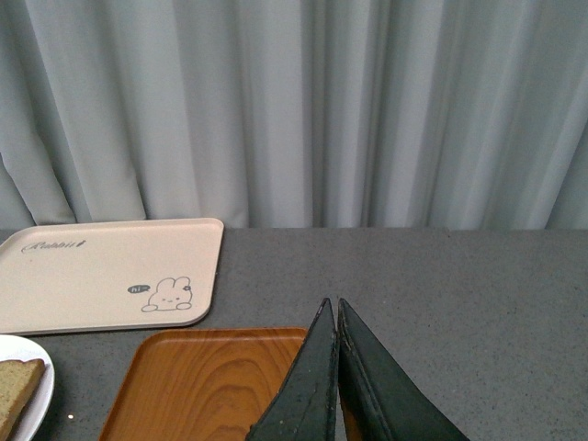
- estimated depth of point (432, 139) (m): 0.627
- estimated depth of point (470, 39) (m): 0.562
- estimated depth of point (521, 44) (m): 0.533
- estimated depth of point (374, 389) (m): 0.068
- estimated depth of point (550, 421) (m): 0.363
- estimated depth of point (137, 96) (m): 0.576
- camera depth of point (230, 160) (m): 0.632
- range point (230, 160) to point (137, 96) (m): 0.175
